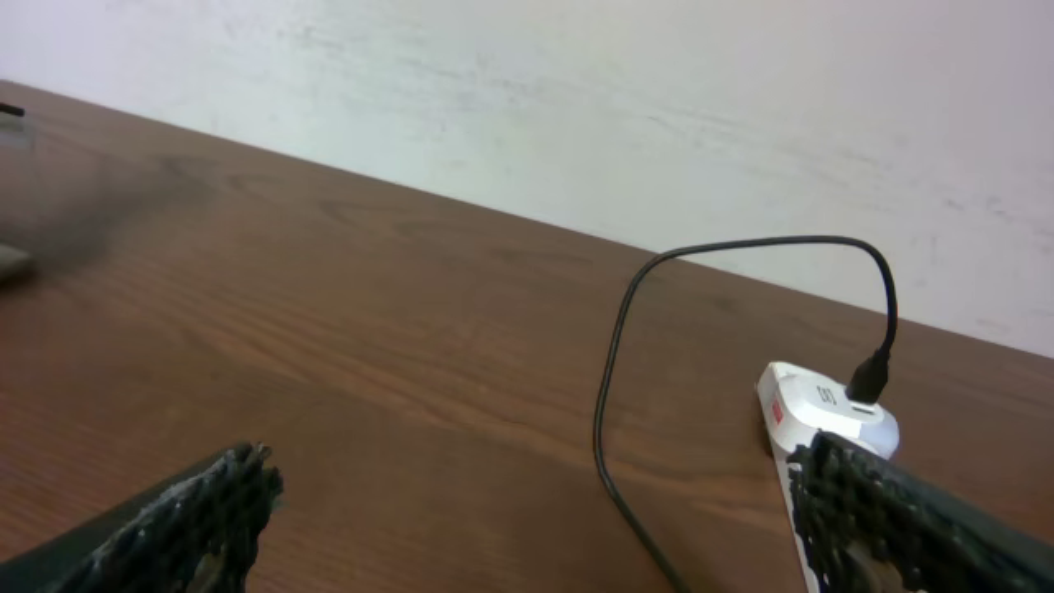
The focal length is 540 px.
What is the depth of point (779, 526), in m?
0.30
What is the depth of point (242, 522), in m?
0.08
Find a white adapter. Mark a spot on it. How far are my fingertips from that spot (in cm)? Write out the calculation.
Where the fingertips would meet: at (520, 490), depth: about 9.5 cm
White adapter: at (807, 406), depth: about 32.2 cm
Ahead = object depth - fingertip depth = 32.2 - 9.5 = 22.7 cm
Right of the fingertips: about 17.3 cm
Down from the fingertips: about 3.3 cm
Straight-line distance = sqrt(ahead^2 + right^2 + down^2) = sqrt(22.7^2 + 17.3^2 + 3.3^2) = 28.7 cm
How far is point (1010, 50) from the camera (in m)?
0.46
